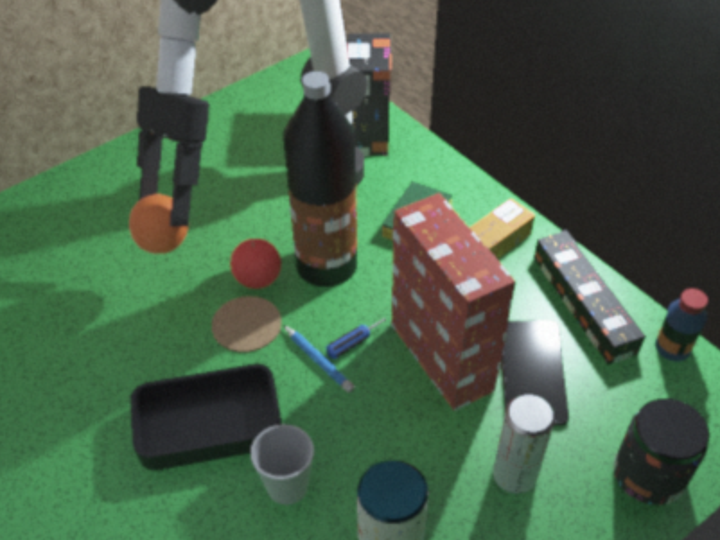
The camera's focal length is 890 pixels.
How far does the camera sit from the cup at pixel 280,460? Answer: It's 40.4 inches away.
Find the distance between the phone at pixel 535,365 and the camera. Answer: Around 44.5 inches.
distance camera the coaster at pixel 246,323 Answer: It's about 46.7 inches away.
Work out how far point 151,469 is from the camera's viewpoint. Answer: Its depth is about 40.9 inches.
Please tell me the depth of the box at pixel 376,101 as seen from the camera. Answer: Depth: 52.6 inches.
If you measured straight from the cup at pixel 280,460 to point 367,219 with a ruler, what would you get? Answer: Estimated: 17.0 inches.
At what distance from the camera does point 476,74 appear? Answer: Somewhere near 70.8 inches.
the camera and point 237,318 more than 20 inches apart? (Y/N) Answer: Y
